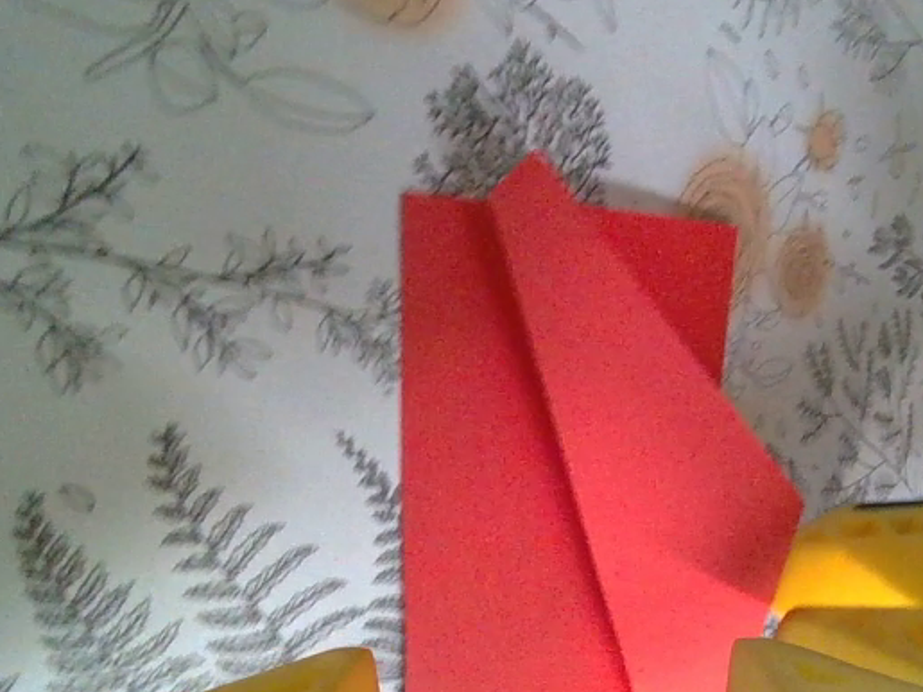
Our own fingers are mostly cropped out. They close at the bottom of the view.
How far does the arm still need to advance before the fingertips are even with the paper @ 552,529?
6.1 centimeters
